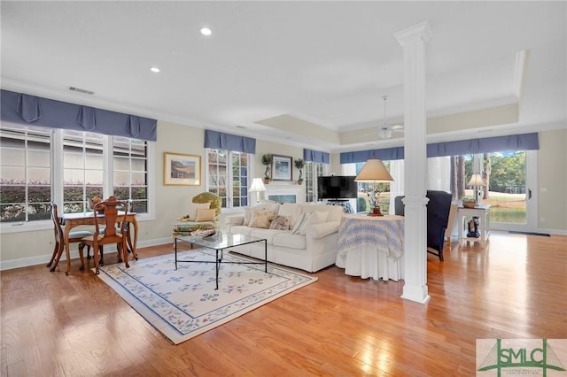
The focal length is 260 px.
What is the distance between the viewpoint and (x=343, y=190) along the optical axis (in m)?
7.90

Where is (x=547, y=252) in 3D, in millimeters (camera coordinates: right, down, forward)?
(4388, 1066, 4328)

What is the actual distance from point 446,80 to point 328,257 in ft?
11.0

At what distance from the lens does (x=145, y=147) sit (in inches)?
205

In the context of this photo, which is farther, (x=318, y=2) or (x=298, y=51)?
(x=298, y=51)

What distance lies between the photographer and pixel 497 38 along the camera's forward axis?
2818mm

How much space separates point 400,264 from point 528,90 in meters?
3.45

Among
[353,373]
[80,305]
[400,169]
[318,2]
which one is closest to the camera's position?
[353,373]

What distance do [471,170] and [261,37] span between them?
6.79 metres

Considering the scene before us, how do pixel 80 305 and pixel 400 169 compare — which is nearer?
pixel 80 305

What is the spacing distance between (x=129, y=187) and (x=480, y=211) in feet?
22.0

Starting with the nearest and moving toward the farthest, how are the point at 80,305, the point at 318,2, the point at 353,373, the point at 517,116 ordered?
the point at 353,373 → the point at 318,2 → the point at 80,305 → the point at 517,116

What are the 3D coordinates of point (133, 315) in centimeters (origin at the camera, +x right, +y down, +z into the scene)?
(-138, 117, 240)

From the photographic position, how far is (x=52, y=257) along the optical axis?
12.5 feet

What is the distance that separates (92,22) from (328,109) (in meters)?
4.24

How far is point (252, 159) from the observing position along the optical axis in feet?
22.8

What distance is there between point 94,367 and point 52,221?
3478 millimetres

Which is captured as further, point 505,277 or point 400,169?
point 400,169

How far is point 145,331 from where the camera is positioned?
84.0 inches

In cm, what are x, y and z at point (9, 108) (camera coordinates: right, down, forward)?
(-388, -114, 370)

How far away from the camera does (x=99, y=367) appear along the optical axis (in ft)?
5.62

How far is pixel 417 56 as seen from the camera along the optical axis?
2.61 m

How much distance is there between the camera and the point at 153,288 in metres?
3.02
